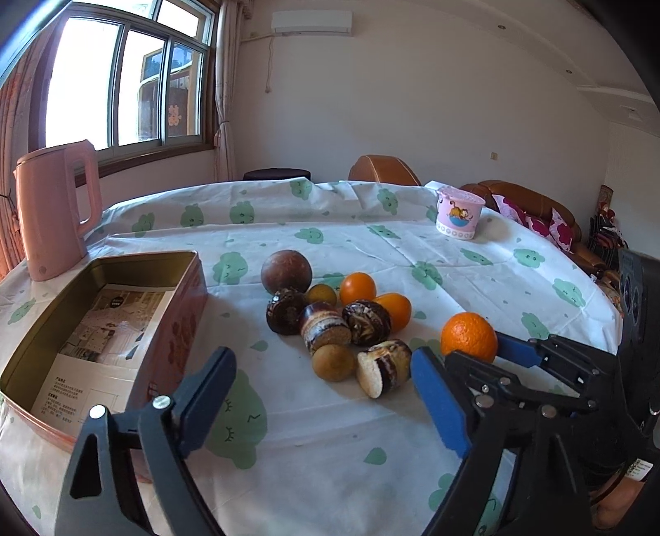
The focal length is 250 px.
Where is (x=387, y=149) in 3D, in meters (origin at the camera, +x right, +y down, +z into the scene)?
(0.641, -1.322, 2.218)

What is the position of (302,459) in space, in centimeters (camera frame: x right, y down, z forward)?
(-1.1, 9.8, 11.5)

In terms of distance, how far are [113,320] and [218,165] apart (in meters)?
2.301

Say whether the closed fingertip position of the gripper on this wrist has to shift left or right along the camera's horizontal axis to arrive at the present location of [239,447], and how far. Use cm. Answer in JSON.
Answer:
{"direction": "left", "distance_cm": 4.7}

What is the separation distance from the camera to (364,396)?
154mm

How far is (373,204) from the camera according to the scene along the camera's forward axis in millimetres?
471

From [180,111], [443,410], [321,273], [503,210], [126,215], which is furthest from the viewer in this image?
[503,210]

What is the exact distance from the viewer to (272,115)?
2.071 meters

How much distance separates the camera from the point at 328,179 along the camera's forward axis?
7.918ft

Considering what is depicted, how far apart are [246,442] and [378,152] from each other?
8.549 ft

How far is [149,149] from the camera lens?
1218mm

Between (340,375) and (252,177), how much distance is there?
2073mm

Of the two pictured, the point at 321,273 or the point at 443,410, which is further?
the point at 321,273

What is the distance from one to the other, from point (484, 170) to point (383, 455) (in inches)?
119.55

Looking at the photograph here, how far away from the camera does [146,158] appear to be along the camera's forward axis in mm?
1134

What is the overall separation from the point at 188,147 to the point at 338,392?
6.920 feet

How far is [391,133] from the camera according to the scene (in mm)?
2123

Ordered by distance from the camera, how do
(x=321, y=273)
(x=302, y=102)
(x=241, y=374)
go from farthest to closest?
1. (x=302, y=102)
2. (x=321, y=273)
3. (x=241, y=374)

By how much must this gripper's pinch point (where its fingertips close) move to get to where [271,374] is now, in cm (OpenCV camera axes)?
(-3.5, 3.0, 3.4)

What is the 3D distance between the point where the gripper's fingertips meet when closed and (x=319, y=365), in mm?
34

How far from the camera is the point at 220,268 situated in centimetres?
28.2

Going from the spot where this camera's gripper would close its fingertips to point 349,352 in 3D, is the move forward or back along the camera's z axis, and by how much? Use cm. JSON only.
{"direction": "forward", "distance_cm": 3.5}

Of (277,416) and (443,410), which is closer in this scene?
(443,410)

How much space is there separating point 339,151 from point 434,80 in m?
1.334

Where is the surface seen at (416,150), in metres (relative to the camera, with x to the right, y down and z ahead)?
(0.953, -1.340, 2.186)

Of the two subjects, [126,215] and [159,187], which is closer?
[126,215]

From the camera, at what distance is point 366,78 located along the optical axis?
6.031 ft
